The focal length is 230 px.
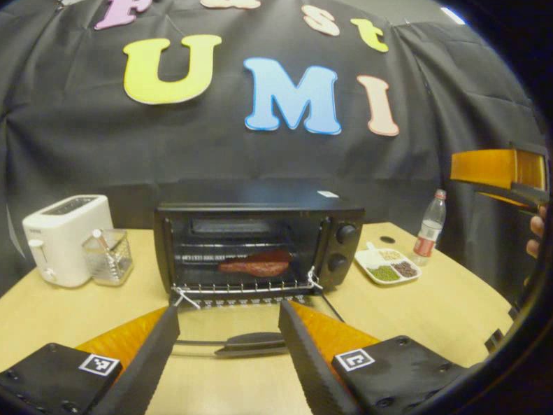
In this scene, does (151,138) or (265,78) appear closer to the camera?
(151,138)

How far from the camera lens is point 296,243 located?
0.508 meters

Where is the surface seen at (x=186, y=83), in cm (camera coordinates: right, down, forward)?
(-27.0, -47.1, 58.9)

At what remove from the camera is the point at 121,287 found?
36.9 centimetres

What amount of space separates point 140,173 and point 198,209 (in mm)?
453

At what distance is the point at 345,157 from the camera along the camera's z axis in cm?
83.1

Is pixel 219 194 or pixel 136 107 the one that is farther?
pixel 136 107

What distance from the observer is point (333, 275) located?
430mm

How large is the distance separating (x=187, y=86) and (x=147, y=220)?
1.774 feet

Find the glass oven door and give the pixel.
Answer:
(227,330)

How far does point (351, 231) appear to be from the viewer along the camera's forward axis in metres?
0.386

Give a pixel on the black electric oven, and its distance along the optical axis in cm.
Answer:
(262, 215), 34.4 cm

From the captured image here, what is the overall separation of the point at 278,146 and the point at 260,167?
10.6 cm

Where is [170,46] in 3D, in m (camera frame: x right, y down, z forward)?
(-0.331, -0.671, 0.538)

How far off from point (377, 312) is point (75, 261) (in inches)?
25.42

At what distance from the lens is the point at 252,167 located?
0.735 meters

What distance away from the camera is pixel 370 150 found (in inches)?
33.86

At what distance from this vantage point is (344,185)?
859mm

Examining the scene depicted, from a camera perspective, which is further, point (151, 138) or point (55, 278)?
point (151, 138)
